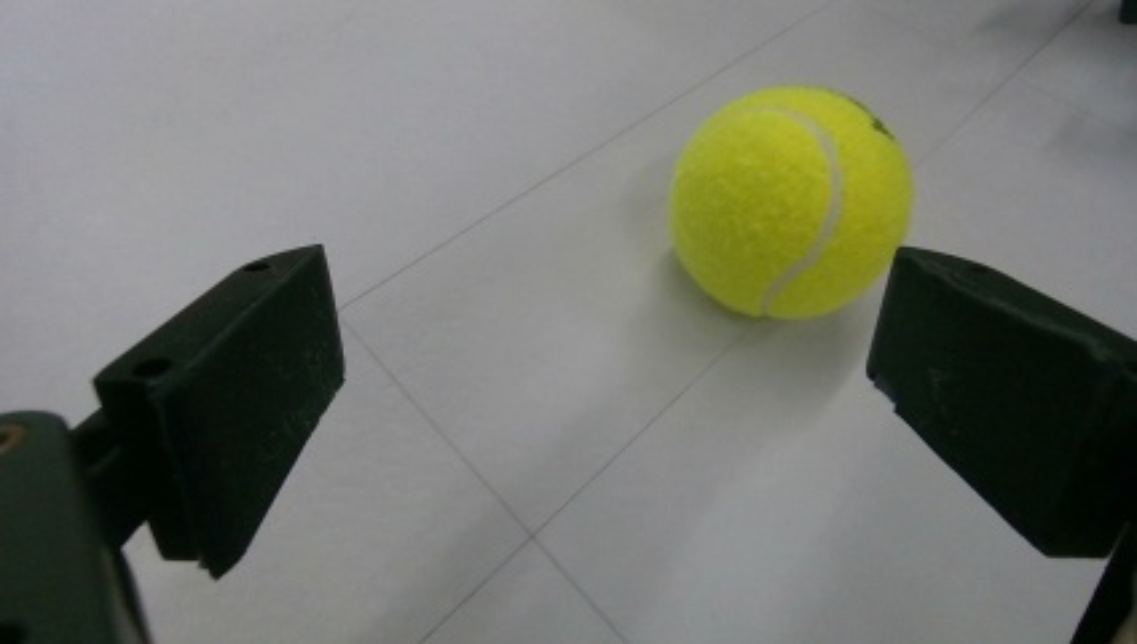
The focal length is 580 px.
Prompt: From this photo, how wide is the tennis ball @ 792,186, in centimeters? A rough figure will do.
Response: 6 cm.

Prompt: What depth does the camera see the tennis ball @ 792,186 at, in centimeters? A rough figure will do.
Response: 14 cm.

